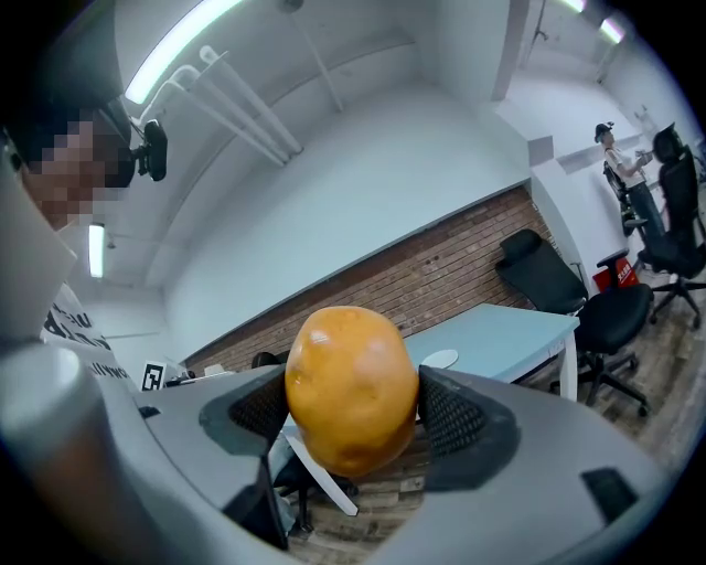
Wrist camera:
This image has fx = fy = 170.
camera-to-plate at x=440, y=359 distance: 59.7 centimetres
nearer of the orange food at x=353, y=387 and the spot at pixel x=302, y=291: the orange food at x=353, y=387
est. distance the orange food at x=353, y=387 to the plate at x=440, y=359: 69.8 centimetres
